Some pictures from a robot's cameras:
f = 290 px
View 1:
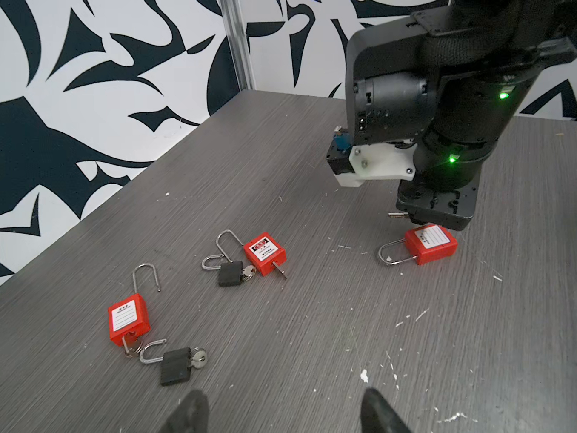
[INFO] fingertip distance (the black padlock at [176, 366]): 24.1cm
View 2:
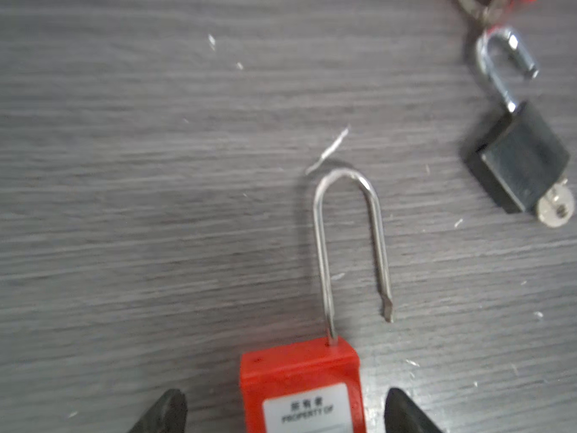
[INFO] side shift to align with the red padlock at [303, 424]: right by 0.8cm
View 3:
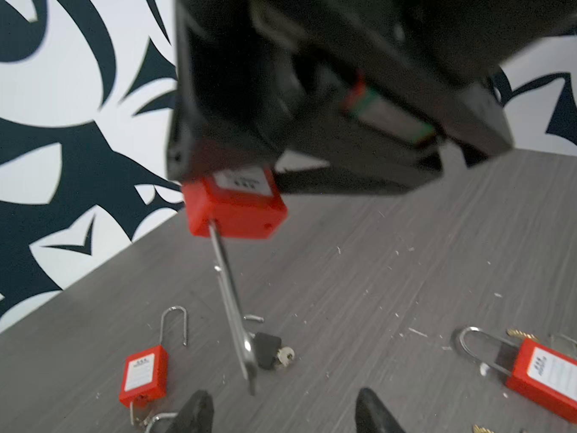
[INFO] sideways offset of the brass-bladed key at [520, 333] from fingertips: right by 22.2cm
